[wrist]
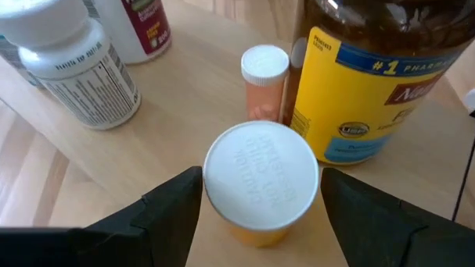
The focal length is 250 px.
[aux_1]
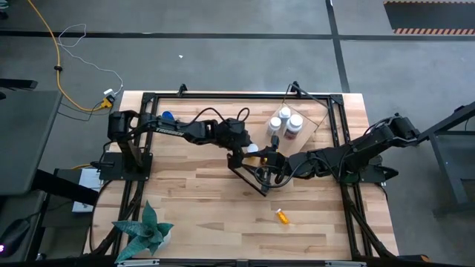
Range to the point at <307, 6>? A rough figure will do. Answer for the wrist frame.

118 millimeters.

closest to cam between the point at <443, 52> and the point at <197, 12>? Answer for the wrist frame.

The point at <443, 52>.

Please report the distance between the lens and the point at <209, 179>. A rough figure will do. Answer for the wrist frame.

100 millimeters.

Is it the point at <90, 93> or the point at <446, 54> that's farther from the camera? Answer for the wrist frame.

The point at <90, 93>.

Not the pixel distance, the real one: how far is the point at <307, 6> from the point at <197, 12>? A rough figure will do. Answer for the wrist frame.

210 millimeters.

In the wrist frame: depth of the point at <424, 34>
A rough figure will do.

99 millimeters.

